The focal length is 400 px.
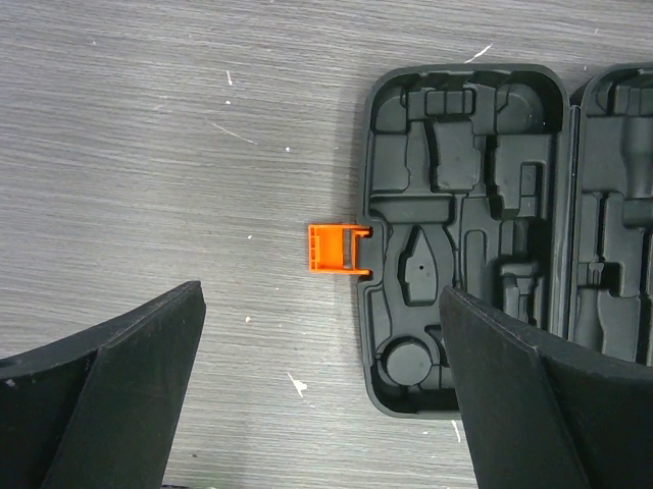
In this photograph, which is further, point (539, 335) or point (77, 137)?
point (77, 137)

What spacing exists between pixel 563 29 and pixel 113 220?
0.370 meters

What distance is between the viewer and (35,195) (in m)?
0.300

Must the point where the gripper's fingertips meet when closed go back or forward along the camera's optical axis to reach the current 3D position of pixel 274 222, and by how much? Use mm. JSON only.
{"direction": "forward", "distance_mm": 159}

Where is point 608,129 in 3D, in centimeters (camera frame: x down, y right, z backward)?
(-8.6, 20.7, -29.1)

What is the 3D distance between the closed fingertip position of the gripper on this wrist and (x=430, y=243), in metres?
0.169

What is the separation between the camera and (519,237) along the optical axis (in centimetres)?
30.3

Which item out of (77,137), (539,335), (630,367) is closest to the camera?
(630,367)

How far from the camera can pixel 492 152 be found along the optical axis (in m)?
0.283

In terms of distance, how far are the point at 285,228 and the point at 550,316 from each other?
20.6 cm

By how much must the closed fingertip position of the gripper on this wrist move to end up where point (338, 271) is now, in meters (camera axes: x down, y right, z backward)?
(0.002, 0.011, -0.149)

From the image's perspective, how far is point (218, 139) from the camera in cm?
29.9

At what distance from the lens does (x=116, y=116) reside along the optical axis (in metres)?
0.295

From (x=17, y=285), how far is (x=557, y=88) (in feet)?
1.384

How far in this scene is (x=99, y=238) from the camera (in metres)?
0.305

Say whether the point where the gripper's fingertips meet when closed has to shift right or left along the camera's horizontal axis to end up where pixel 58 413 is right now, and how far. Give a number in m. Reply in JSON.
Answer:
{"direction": "left", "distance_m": 0.044}

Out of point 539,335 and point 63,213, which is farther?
point 63,213

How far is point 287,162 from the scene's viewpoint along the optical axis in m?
0.303

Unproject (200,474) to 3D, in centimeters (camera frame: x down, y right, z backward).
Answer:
(19.1, -10.6, -33.2)

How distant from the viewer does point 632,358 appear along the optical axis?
0.308 meters

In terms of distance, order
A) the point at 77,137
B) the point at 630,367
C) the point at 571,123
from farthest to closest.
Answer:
the point at 77,137 > the point at 571,123 > the point at 630,367

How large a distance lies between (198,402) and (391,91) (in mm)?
284

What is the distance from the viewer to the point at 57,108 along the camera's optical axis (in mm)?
293

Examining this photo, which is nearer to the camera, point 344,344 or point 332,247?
point 332,247

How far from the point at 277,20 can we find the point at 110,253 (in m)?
0.215

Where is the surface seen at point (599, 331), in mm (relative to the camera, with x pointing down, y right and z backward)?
(66, 209, -304)

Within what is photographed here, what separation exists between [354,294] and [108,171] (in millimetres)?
210
